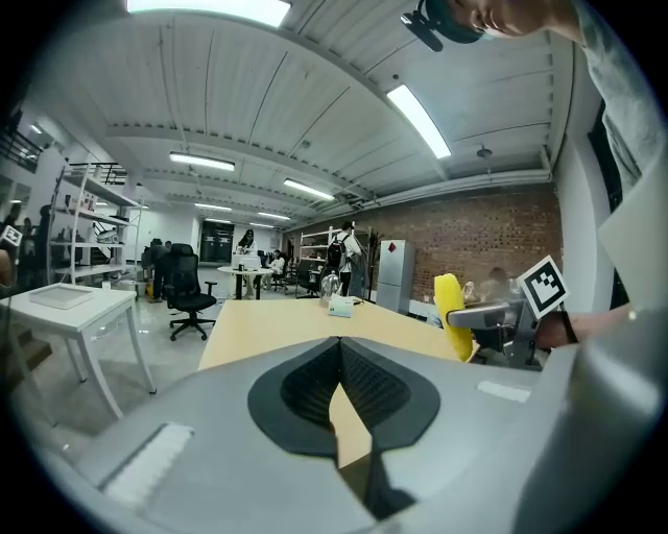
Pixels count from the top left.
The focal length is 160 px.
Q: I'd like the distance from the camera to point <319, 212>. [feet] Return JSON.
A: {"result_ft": 16}
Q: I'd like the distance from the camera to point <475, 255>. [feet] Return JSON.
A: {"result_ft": 7}
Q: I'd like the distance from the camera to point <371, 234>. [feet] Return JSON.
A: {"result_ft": 12}
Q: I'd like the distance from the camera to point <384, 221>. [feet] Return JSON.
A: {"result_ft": 12}
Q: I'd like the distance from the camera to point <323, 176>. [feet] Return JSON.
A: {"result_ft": 10}
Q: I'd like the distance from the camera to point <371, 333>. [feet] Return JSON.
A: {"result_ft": 2}
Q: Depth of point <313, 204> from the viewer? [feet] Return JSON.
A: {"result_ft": 16}
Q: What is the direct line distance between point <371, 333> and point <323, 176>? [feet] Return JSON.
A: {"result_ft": 10}
